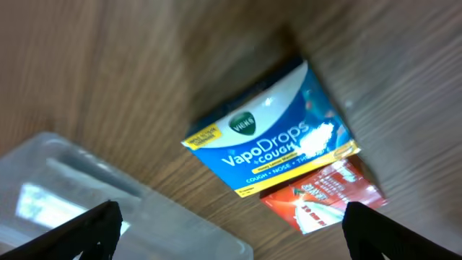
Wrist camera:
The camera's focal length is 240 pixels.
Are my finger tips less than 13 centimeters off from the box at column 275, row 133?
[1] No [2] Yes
2
